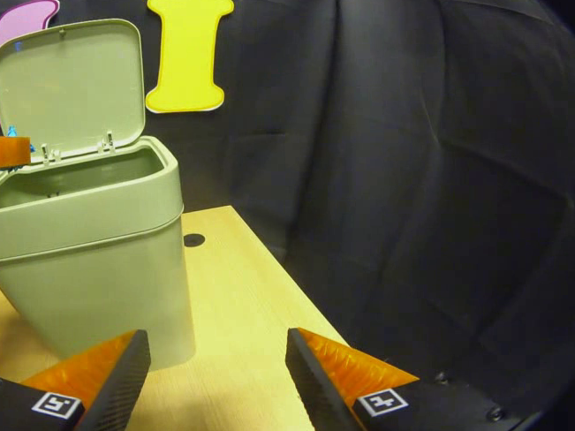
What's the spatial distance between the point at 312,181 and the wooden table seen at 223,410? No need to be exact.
61 cm.
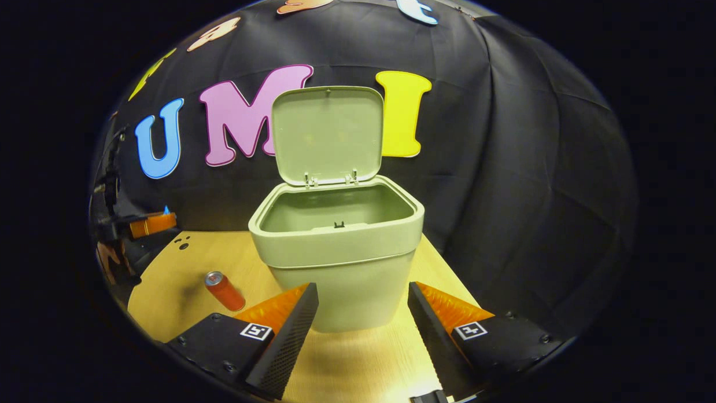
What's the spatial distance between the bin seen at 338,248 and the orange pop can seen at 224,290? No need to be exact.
35 cm.
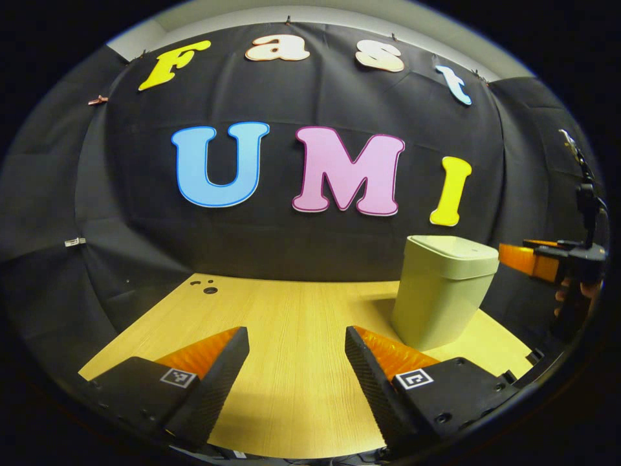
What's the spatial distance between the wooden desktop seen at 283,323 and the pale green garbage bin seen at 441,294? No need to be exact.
41 cm.
